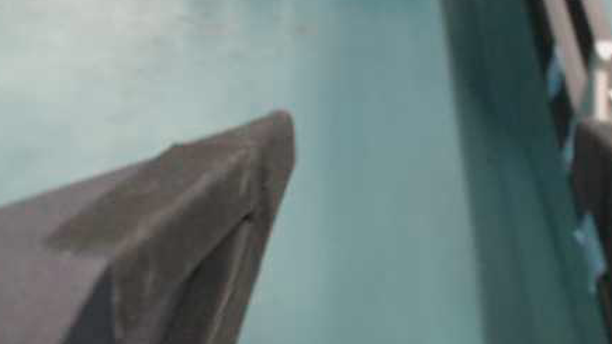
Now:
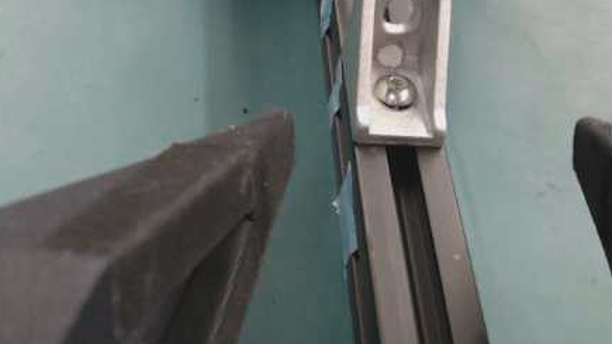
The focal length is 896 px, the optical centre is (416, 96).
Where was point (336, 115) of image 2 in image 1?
[574, 164]
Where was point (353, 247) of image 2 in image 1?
[603, 269]
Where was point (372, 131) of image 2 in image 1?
hidden
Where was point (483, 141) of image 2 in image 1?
out of view
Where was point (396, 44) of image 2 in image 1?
out of view
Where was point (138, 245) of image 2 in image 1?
on the gripper
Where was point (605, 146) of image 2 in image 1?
on the gripper
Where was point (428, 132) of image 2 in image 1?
out of view
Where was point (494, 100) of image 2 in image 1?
out of view
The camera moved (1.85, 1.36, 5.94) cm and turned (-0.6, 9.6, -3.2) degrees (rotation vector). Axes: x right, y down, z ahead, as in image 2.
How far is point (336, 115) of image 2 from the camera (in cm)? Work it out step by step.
Same point in image 1: (574, 164)
Lens distortion: small
Without the rotation = (574, 164) rotated by (0.6, -9.6, 3.2) degrees = (419, 158)
Shift in x = 419 - 336 = 83 px
Pixels from centre = 419 - 416 = 3 px
Depth = (focal length · move right - pixels from centre · move ahead) / shift = (896 · 1.85 - 3 · 5.94) / 83 = (1657.6 - 17.82) / 83 = 1639.78 / 83 = 19.8 cm
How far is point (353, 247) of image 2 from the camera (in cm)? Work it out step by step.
Same point in image 1: (603, 269)
Lens distortion: small
Without the rotation = (603, 269) rotated by (0.6, -9.6, 3.2) degrees = (441, 262)
Shift in x = 441 - 353 = 88 px
Pixels from centre = 441 - 416 = 25 px
Depth = (focal length · move right - pixels from centre · move ahead) / shift = (896 · 1.85 - 25 · 5.94) / 88 = (1657.6 - 148.5) / 88 = 1509.1 / 88 = 17.1 cm
